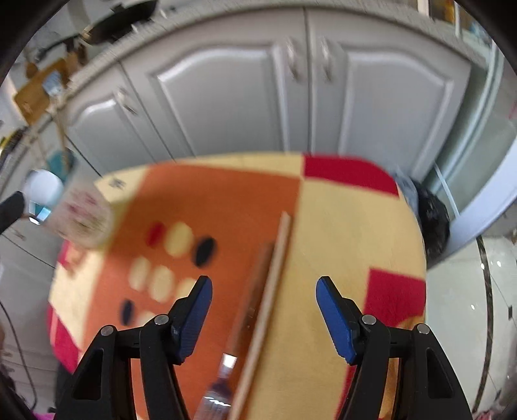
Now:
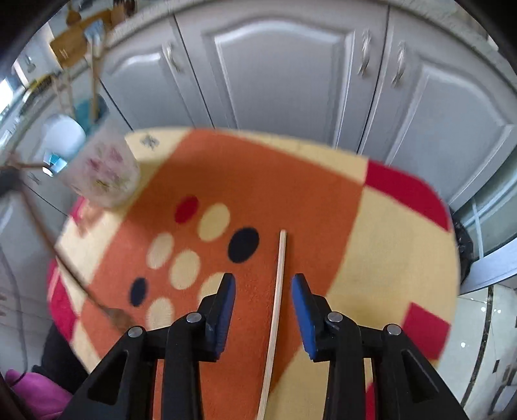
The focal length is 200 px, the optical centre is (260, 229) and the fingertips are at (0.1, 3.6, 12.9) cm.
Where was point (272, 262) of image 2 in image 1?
[232, 261]
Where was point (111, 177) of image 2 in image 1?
[89, 218]
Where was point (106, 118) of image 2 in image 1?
[77, 167]
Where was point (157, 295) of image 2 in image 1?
[142, 311]
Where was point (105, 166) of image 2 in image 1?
[83, 210]
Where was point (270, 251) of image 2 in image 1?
[229, 252]
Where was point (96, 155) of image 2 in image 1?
[74, 201]
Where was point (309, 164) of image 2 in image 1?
[250, 173]
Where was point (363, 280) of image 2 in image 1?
[317, 259]
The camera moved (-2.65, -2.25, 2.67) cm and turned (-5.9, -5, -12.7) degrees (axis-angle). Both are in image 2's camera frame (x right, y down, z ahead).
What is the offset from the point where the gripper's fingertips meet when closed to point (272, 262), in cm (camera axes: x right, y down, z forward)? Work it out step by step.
Same point in image 1: (232, 261)
Lens distortion: small
With the camera's turn undone = (232, 261) rotated by (5.9, 5, 12.7) degrees = (246, 235)
Parallax in y = 235 - 262 = -27 px
Pixels from centre = 235 - 229 = 6 px
Depth = (focal length · move down - pixels from centre · move ahead) / parallax = (200 · (-2.25) - 6 · 2.67) / (-27) = (-450 - 16.02) / (-27) = -466.02 / (-27) = 17.3 cm
Right of the camera = (x - centre x) · depth / focal length = (272 - 260) · 17.3 / 200 = 1.0 cm
Down from the camera = (y - centre y) · depth / focal length = (262 - 229) · 17.3 / 200 = 2.9 cm
From the fingertips = (right, down, depth) - fingertips = (1.0, 2.9, 17.3) - (0.1, 3.6, 12.9) = (0.9, -0.7, 4.4) cm
Is that point where the fingertips would close? no
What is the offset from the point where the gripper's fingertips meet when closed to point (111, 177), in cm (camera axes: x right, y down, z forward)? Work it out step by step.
Same point in image 1: (89, 218)
Lens distortion: too large to triangulate
Depth by eye ≈ 19.5 cm
Right of the camera ≈ -18.9 cm
Down from the camera ≈ -6.6 cm
From the fingertips = (right, down, depth) - fingertips = (-18.9, -6.6, 19.5) - (0.1, 3.6, 12.9) = (-19.0, -10.2, 6.6) cm
Is that point where the fingertips would close? no
